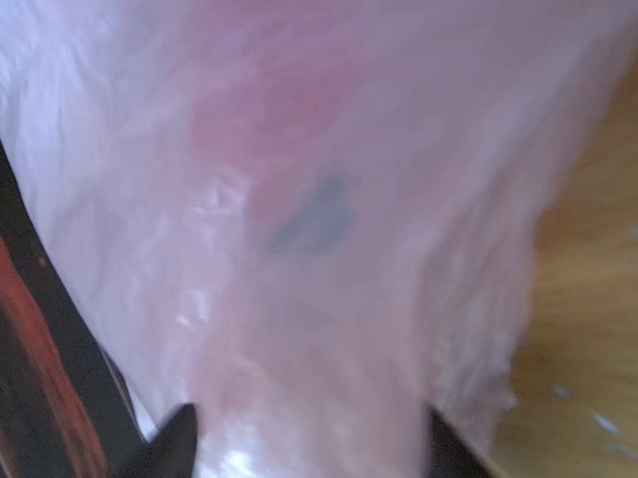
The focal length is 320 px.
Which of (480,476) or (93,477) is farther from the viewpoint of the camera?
(93,477)

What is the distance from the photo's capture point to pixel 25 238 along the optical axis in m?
0.363

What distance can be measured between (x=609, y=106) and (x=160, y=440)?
0.362ft

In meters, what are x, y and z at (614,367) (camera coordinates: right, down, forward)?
(0.059, 0.024, 0.068)

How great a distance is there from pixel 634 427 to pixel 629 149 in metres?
0.052

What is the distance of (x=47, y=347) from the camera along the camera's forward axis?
0.352 metres

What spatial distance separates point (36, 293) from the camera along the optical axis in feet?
1.174

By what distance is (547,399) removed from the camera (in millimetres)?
78

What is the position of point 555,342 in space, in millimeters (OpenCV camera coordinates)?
(51, 21, 73)

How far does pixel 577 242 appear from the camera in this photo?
6.6 cm

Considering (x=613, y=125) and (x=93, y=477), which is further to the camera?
(x=93, y=477)

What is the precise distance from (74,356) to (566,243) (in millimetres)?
469

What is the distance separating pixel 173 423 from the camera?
0.080 metres

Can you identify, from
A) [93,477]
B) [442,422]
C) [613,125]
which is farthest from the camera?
[93,477]

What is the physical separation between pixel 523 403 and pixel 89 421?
0.450 metres

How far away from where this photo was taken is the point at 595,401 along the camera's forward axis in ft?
0.236

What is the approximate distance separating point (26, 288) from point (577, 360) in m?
0.484

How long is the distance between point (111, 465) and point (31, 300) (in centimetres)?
20.1

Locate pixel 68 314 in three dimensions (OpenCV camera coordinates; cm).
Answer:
(-30.2, 8.5, 37.1)

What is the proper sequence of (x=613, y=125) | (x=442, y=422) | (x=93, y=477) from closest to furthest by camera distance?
(x=613, y=125) → (x=442, y=422) → (x=93, y=477)

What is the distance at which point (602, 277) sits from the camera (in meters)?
0.065

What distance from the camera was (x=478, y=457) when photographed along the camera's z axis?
2.80 inches
